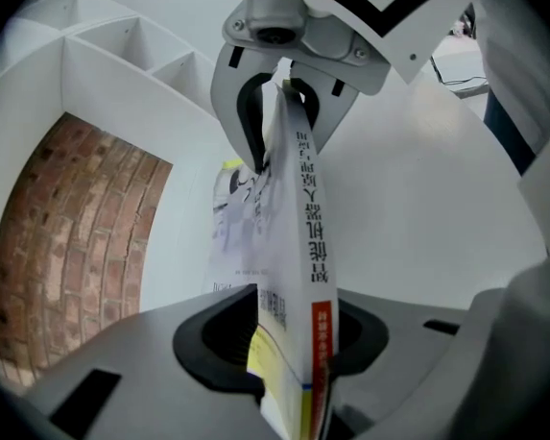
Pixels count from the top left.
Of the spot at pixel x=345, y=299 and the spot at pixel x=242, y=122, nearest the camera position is the spot at pixel x=345, y=299.
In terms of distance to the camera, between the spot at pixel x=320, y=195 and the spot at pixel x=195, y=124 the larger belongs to the spot at pixel x=195, y=124.
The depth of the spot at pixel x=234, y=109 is 81 millimeters.
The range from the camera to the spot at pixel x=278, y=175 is 101 millimeters.
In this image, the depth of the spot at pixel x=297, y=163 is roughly 78 millimeters.
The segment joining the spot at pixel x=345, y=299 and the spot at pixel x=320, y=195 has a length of 58 millimeters.
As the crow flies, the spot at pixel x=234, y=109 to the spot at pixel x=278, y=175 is 56 millimeters.
